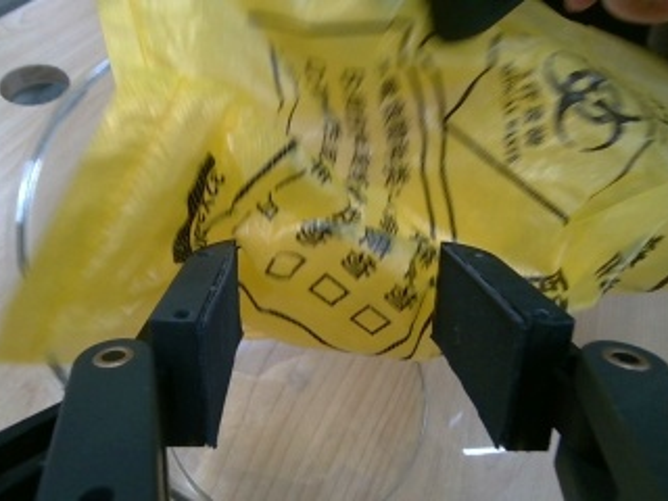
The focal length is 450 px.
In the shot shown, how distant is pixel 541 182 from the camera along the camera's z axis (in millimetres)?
144

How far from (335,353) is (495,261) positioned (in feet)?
0.561

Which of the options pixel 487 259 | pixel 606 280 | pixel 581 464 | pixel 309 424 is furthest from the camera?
pixel 309 424

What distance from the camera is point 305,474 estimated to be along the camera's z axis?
0.216 meters

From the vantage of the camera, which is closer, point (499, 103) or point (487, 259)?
point (487, 259)

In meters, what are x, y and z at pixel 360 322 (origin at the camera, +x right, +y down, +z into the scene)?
(0.007, 0.021, 0.133)

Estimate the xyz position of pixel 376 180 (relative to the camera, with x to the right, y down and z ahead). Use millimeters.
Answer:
(13, -21, 140)

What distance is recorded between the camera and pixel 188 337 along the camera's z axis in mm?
69

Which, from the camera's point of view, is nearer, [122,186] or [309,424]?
[122,186]

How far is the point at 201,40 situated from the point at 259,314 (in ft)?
0.231

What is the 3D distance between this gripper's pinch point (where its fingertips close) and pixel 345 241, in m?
0.012

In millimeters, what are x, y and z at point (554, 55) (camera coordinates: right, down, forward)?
(69, -62, 148)

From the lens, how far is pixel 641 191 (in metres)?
0.146

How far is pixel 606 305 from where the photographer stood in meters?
0.313

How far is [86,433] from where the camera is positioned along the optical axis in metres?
0.051

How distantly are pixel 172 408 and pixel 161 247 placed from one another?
0.051 metres

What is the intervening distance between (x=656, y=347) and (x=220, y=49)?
0.321 m

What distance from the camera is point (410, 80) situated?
0.448 ft

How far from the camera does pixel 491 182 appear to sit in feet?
0.475

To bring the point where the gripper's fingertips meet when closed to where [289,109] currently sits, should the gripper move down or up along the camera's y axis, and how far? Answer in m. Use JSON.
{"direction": "up", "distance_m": 0.049}

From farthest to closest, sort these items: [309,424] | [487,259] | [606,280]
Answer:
[309,424] → [606,280] → [487,259]

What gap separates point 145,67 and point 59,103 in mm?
275

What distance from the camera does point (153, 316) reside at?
7.0 cm

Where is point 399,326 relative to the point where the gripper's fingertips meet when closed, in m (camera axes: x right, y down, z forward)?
(0.016, 0.012, 0.005)

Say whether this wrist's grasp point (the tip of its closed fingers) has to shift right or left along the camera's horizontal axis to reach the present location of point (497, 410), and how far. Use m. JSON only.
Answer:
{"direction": "right", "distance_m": 0.028}

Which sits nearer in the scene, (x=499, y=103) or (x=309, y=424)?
(x=499, y=103)

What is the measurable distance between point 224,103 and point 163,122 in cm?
1.7
